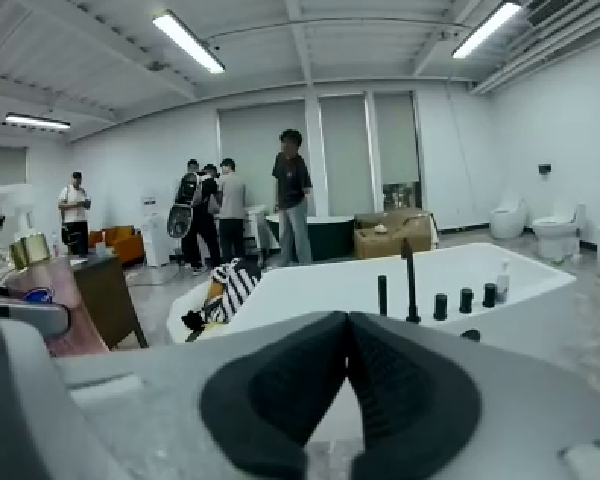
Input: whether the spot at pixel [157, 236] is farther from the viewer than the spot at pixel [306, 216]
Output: yes
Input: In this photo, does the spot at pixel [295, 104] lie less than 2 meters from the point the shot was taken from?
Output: no
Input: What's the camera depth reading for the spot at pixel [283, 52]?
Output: The camera sees the spot at pixel [283, 52] at a depth of 2.5 meters.
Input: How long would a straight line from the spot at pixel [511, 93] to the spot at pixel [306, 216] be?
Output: In the real scene, the spot at pixel [511, 93] and the spot at pixel [306, 216] are separated by 3.9 meters, point to point.
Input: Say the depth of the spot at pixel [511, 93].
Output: The camera is separated from the spot at pixel [511, 93] by 2.2 meters.
